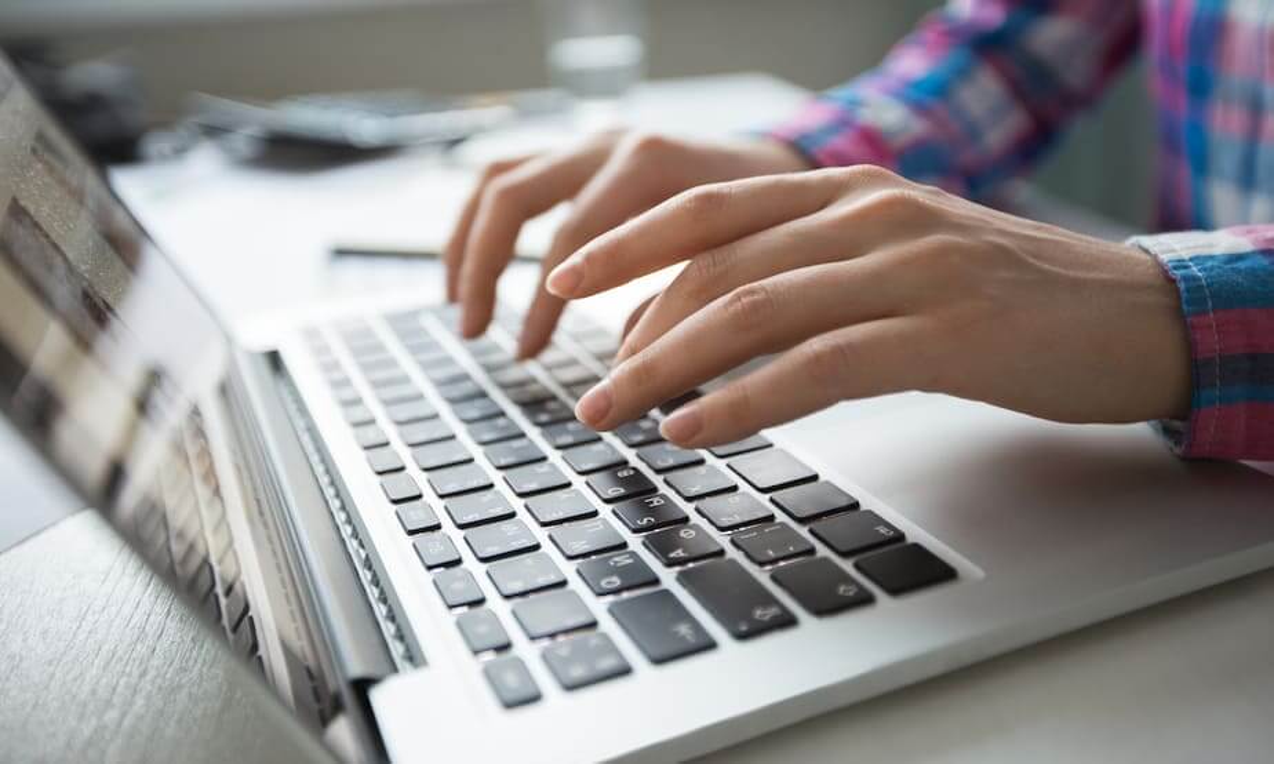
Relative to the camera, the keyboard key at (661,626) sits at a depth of 40.0 centimetres.
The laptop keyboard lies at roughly 46.4 centimetres from the camera.
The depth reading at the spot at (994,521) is 44.2 centimetres.
